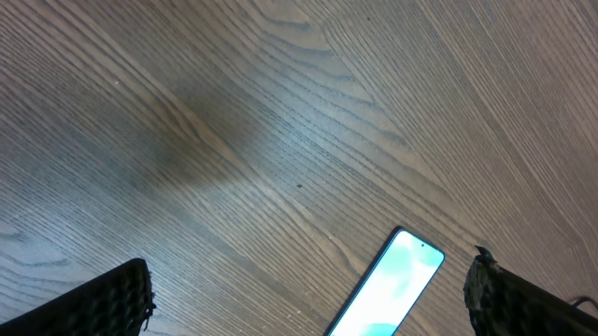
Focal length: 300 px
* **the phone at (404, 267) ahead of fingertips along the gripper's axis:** 7.2 inches
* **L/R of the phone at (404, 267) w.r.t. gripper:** right
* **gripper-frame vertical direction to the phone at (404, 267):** down
